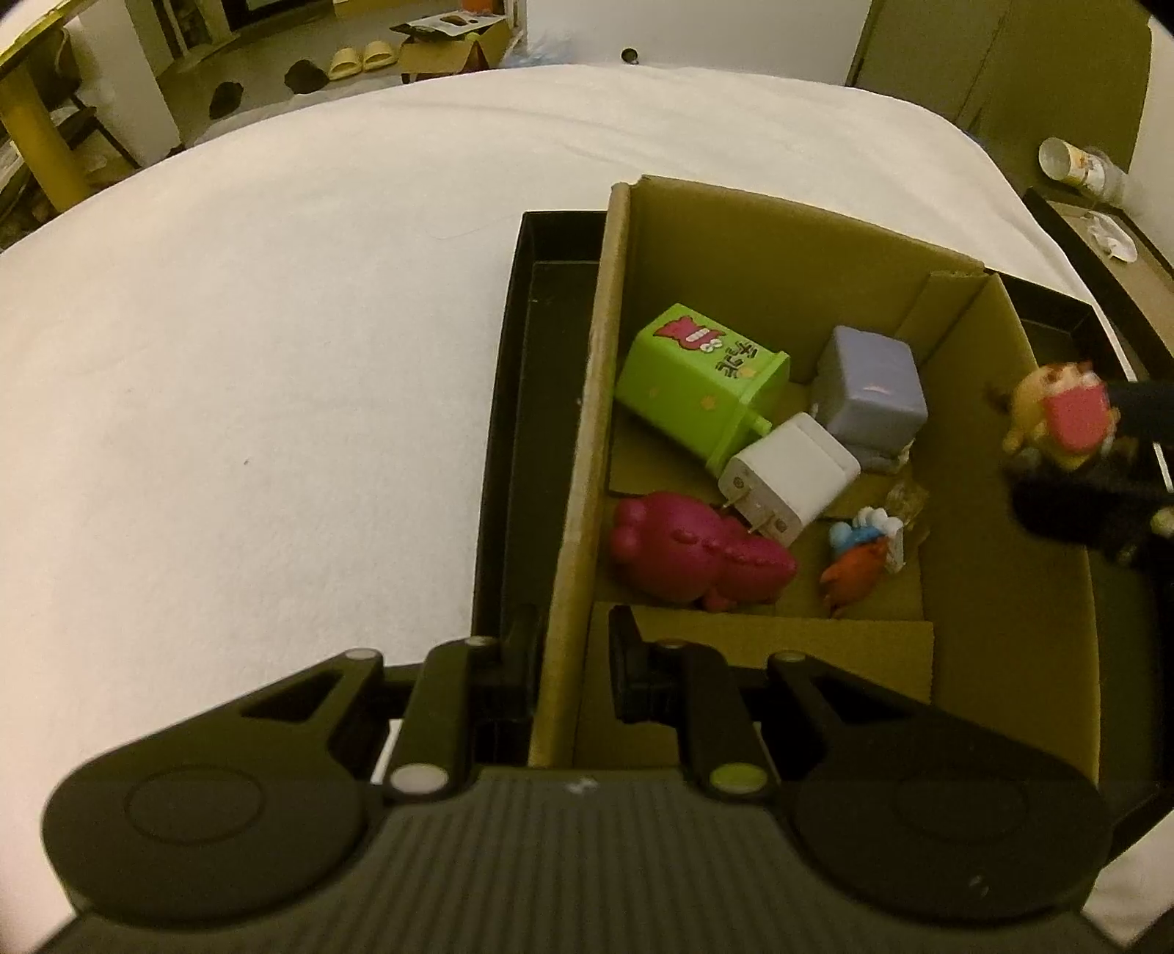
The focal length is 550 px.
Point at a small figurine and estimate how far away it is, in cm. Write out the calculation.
Position in the image: (670, 544)
Edge pixels: (678, 603), (718, 514)
Span in pixels = √((718 − 678)² + (603 − 514)²) = 98 px
Actual span ≈ 3.3 cm
Distance = focal length × actual span / span in pixels = 550 × 3.3 / 98 = 18.5 cm
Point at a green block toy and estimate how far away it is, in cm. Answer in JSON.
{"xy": [706, 385], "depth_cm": 18.5}
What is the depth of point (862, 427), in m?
0.199
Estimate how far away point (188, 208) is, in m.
0.330
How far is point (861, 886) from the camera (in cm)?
3.8
